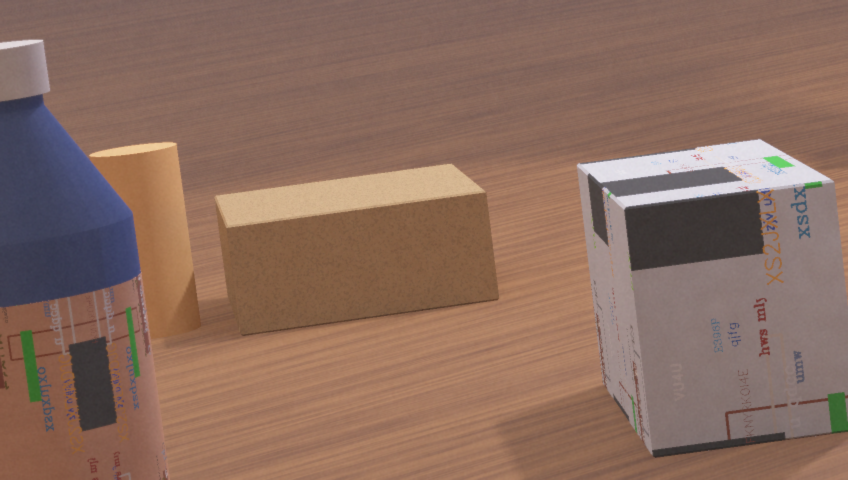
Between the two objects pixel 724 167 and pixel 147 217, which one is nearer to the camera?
pixel 724 167

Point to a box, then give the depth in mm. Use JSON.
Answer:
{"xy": [356, 248], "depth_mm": 1256}

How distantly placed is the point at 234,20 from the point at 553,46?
3.316ft

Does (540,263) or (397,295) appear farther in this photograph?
(540,263)

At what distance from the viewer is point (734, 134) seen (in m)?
1.753

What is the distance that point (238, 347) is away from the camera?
4.033ft

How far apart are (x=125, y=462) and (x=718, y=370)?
22.2 centimetres

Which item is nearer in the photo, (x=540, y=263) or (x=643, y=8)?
(x=540, y=263)

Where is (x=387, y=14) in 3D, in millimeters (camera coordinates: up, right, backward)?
(240, -39, -3261)

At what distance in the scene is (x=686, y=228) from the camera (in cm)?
92.0

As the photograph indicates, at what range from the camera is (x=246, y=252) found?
125.1 cm

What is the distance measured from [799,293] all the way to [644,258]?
0.159ft

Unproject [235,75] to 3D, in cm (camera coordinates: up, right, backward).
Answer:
(14.3, -16.4, -267.2)

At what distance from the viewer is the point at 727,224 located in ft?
3.020

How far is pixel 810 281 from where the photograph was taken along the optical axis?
924mm

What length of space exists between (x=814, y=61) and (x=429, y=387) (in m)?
1.090

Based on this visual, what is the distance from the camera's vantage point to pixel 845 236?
132.0 cm

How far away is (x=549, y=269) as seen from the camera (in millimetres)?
1332
